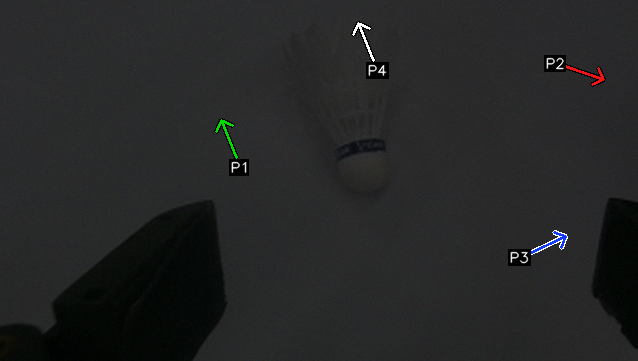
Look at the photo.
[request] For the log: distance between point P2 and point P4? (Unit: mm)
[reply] Roughly 214mm.
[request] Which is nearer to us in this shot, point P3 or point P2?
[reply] Point P3.
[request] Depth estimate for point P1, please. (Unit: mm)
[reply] Roughly 241mm.
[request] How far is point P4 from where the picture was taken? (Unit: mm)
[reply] Roughly 217mm.
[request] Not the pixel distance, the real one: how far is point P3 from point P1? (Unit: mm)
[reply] Roughly 199mm.
